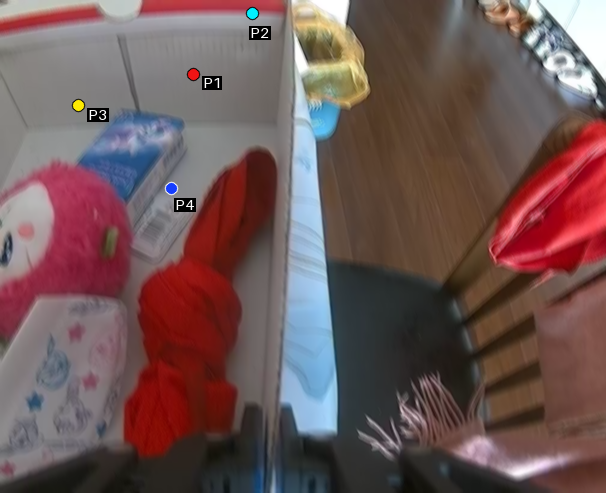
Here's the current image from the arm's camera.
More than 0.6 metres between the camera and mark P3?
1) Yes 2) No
2
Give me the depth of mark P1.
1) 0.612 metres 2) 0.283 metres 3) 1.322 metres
2
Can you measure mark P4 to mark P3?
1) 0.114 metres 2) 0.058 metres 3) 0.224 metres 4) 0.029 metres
1
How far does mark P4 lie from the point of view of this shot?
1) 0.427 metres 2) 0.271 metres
2
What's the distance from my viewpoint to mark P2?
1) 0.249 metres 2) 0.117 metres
1
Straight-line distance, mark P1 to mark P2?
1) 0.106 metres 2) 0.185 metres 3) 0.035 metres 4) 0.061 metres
4
